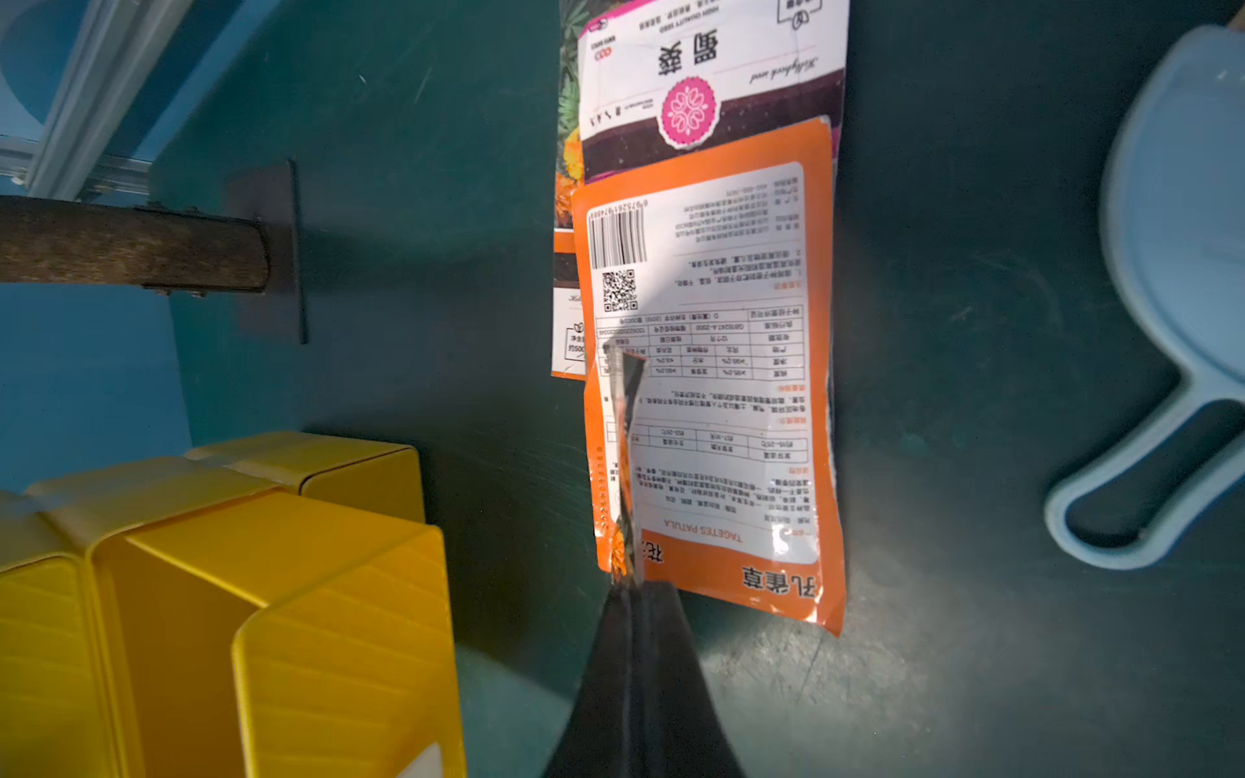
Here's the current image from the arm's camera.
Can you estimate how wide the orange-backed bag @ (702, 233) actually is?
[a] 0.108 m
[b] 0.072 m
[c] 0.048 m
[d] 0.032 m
a
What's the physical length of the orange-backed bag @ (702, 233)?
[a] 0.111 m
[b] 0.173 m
b
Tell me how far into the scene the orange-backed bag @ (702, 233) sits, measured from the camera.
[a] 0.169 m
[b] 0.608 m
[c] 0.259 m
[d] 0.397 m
a
